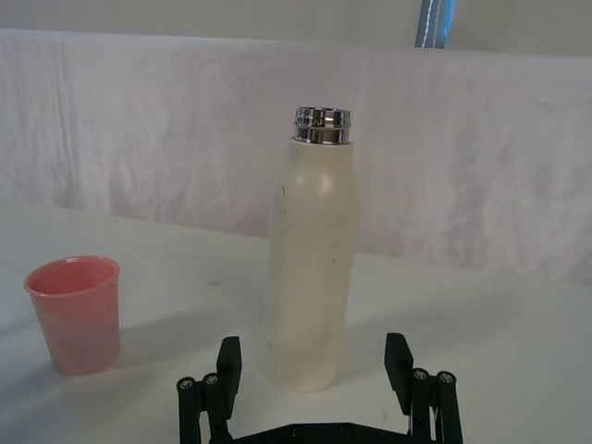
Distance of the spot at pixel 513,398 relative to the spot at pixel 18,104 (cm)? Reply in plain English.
The direct distance between the spot at pixel 18,104 and the spot at pixel 513,398 works out to 92.7 centimeters.
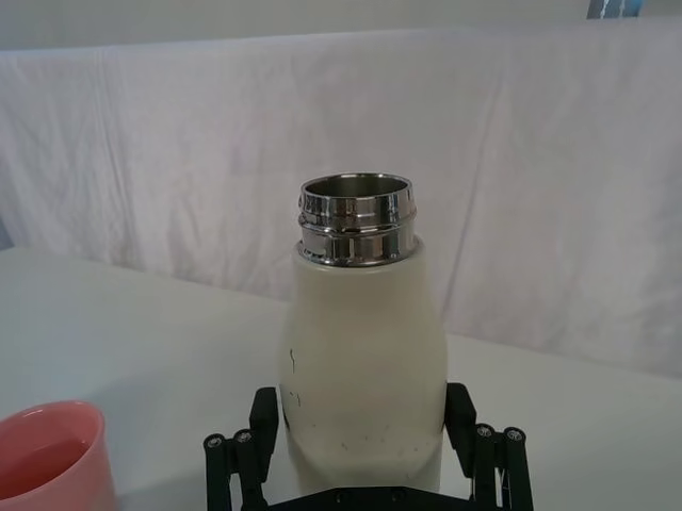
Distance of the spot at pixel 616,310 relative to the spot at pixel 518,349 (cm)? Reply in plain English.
The direct distance between the spot at pixel 518,349 and the spot at pixel 616,310 works out to 12.3 centimeters.
